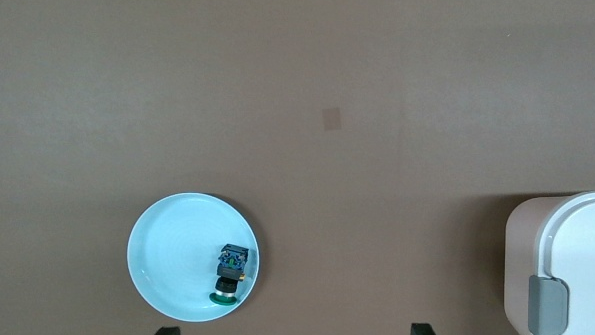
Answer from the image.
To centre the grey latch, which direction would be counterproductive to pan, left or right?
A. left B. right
A.
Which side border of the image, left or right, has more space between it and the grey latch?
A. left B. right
A.
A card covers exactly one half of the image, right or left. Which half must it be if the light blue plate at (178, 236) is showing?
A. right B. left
A.
